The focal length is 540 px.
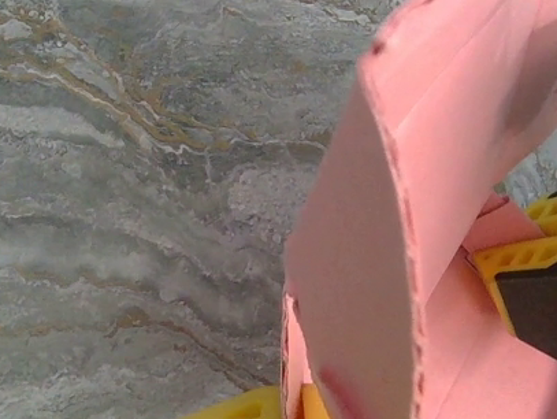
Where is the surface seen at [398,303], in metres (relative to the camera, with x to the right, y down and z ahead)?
(0.012, 0.009, 0.052)

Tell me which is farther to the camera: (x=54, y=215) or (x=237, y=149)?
(x=237, y=149)

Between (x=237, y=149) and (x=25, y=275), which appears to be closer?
(x=25, y=275)

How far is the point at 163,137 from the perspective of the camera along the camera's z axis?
0.694 ft

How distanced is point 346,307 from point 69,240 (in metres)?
0.144

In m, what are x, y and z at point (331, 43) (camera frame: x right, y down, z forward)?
(0.027, -0.084, 0.273)

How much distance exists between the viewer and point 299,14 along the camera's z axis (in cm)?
27.0

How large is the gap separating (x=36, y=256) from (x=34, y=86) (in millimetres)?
64

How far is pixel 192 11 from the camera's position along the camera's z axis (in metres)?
0.240

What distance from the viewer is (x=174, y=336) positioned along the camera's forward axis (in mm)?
187

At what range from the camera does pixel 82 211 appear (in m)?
0.188

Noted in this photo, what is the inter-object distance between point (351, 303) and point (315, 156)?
187mm

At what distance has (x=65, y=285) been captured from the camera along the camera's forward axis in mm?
176

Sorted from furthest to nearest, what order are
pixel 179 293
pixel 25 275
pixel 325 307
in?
pixel 179 293 → pixel 25 275 → pixel 325 307

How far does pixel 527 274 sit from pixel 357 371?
0.163 m

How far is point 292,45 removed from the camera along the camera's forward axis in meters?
0.260

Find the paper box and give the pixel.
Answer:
(429,227)

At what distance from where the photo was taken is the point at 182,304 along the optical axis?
19.2 centimetres
